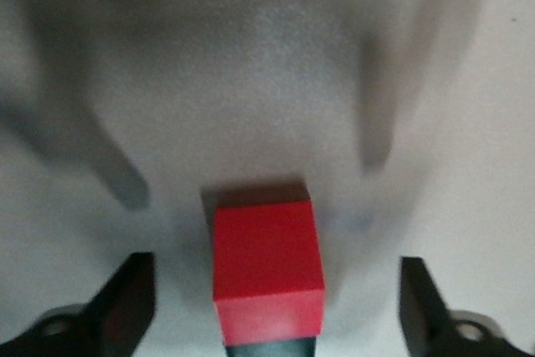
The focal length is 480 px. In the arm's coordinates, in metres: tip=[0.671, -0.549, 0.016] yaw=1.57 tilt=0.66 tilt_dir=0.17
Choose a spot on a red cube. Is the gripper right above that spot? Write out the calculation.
Red cube: pixel (265, 268)
Going straight down, the gripper lands at: (277, 291)
Offset right in the picture ≈ -0.002 m
Offset up in the picture ≈ 0.026 m
Picture right, in the arm's axes = (cos(yaw), sin(yaw)) = (cos(1.57), sin(1.57)) = (0.001, 1.000)
Picture up, in the arm's axes = (-sin(yaw), cos(yaw)) = (-1.000, 0.001)
Move = offset right × picture right + offset up × picture up = -0.002 × (0.001, 1.000) + 0.026 × (-1.000, 0.001) = (-0.026, -0.002) m
Target = tip + move = (0.671, -0.549) + (-0.026, -0.002) = (0.645, -0.551) m
Distance to move = √((-0.026)² + (-0.002)²) = 0.026 m
Lined up (within 0.02 m)? 0.026 ≥ 0.02, so no
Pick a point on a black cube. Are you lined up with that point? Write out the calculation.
Black cube: pixel (274, 352)
Going straight down, the gripper lands at: (277, 291)
Offset right in the picture ≈ -0.003 m
Offset up in the picture ≈ -0.012 m
Picture right, in the arm's axes = (cos(yaw), sin(yaw)) = (cos(1.57), sin(1.57)) = (0.001, 1.000)
Picture up, in the arm's axes = (-sin(yaw), cos(yaw)) = (-1.000, 0.001)
Move = offset right × picture right + offset up × picture up = -0.003 × (0.001, 1.000) + (-0.012) × (-1.000, 0.001) = (0.012, -0.003) m
Target = tip + move = (0.671, -0.549) + (0.012, -0.003) = (0.683, -0.552) m
Distance to move = √(0.012² + (-0.003)²) = 0.012 m
Lined up (within 0.02 m)? 0.012 < 0.02, so yes
